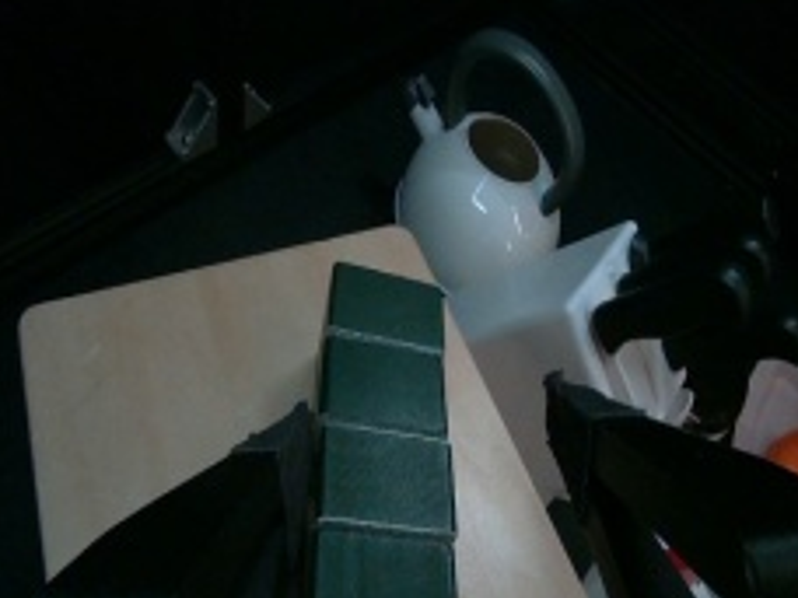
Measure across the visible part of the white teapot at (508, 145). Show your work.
True size ≈ 11.7 cm
Edges: (398, 219), (572, 103)
Size in pixels = √((572 − 398)² + (219 − 103)²) = 209 px
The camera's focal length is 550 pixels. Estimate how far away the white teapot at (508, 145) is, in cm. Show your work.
Depth = focal length × true size ÷ size in pixels = 550 × 11.7 ÷ 209 = 30.8 cm
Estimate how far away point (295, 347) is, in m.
0.187
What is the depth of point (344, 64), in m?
0.416
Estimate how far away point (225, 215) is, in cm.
35.0
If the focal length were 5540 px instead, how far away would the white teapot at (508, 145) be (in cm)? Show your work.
Depth = focal length × true size ÷ size in pixels = 5540 × 11.7 ÷ 209 = 310.1 cm
